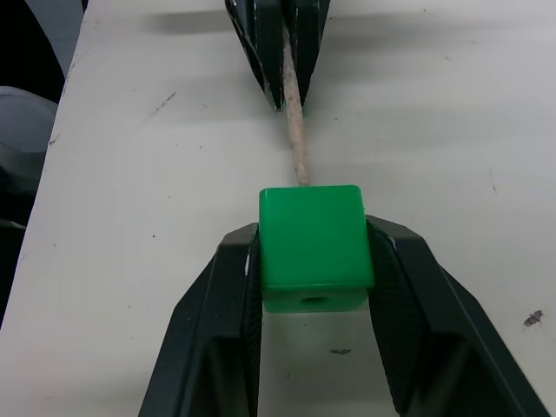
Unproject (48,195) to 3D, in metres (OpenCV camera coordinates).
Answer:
(-0.081, -0.003, 0.119)

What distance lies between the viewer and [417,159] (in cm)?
12.2

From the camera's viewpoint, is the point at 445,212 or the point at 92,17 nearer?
the point at 445,212

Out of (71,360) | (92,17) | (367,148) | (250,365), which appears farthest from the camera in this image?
(92,17)

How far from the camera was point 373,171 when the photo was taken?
0.118 m

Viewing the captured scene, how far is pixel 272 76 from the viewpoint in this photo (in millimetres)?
110

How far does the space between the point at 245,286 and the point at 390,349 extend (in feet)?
0.113

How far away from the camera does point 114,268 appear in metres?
0.107

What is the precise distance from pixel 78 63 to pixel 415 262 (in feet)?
0.521

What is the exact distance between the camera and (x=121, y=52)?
151 mm

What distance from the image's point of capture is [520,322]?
3.88 inches

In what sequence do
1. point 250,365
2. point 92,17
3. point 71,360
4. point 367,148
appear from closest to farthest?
point 250,365, point 71,360, point 367,148, point 92,17

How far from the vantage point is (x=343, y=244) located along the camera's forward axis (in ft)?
0.267

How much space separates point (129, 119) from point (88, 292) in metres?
0.068

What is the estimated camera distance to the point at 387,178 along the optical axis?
118 millimetres

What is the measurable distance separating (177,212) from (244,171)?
0.089ft

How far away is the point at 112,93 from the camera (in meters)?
0.140

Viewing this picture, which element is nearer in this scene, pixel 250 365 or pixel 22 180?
pixel 250 365

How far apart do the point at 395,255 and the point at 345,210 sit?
0.063 feet

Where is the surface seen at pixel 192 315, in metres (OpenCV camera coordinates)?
(-0.016, 0.020, 0.062)

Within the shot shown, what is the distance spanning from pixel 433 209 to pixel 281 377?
71 mm

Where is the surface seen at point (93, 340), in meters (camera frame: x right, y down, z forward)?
(-0.054, 0.039, 0.097)

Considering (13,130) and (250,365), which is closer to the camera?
(250,365)
